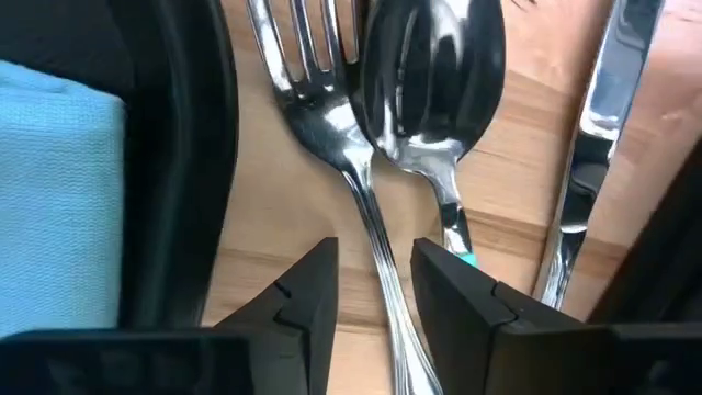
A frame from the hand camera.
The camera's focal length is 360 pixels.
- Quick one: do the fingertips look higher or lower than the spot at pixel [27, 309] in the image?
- The fingertips are higher in the image.
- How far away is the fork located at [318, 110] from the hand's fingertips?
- About 5 centimetres from the fork located at [318, 110].
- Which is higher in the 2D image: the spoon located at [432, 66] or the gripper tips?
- The spoon located at [432, 66] is higher in the 2D image.
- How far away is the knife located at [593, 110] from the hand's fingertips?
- About 8 centimetres from the knife located at [593, 110].
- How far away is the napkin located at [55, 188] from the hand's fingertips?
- About 8 centimetres from the napkin located at [55, 188].
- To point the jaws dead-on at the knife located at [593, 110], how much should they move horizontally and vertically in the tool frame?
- It's 6 centimetres right and 4 centimetres up.
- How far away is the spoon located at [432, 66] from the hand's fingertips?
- About 6 centimetres from the spoon located at [432, 66].
